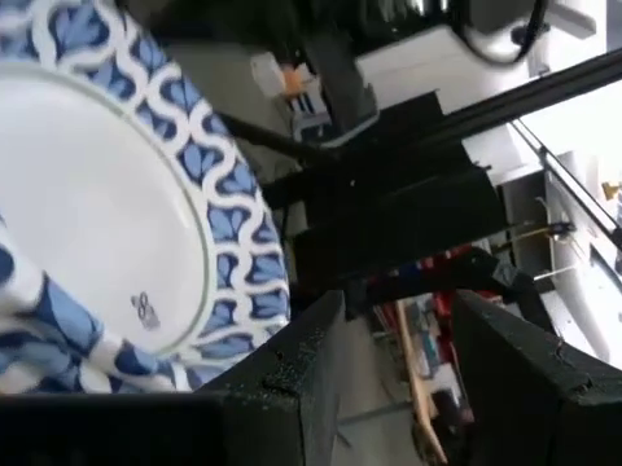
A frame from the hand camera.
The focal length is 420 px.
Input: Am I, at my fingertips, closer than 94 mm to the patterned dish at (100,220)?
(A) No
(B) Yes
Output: (A)
